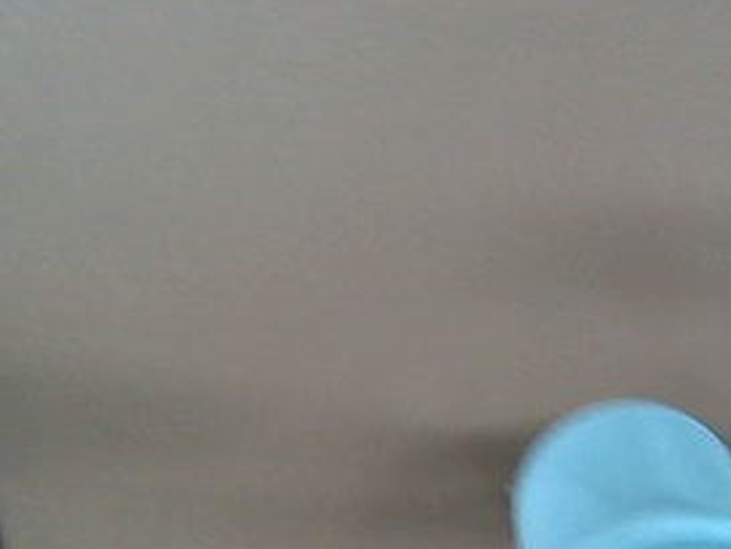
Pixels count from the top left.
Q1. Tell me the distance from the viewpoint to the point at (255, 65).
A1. 342 millimetres.

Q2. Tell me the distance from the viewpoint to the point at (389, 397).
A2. 361 millimetres.

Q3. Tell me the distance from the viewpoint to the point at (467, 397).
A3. 358 millimetres.

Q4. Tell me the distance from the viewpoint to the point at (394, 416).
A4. 362 millimetres.

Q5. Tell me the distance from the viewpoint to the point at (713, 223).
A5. 336 millimetres.

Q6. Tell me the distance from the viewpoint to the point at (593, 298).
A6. 346 millimetres.

